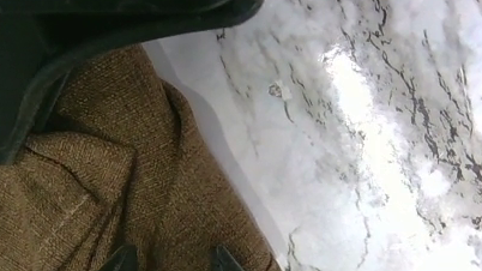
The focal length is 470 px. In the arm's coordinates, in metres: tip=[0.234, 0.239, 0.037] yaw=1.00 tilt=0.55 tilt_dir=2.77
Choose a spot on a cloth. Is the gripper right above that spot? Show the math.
Cloth: pixel (122, 169)
Where the gripper would land: (176, 245)
Error right in the picture ≈ -0.017 m
Error up in the picture ≈ 0.026 m
Picture right, in the arm's axes = (cos(yaw), sin(yaw)) = (cos(1.00), sin(1.00)) = (0.540, 0.841)
Picture up, in the arm's axes = (-sin(yaw), cos(yaw)) = (-0.841, 0.540)
Move = error right * picture right + error up * picture up = -0.017 * (0.540, 0.841) + 0.026 * (-0.841, 0.540) = (-0.031, 0.000) m
Goal = tip + move = (0.234, 0.239) + (-0.031, 0.000) = (0.203, 0.239) m
Length of the move = sqrt((-0.031)^2 + 0.000^2) = 0.031 m
Lined up (within 0.02 m)? 0.031 >= 0.02, so no
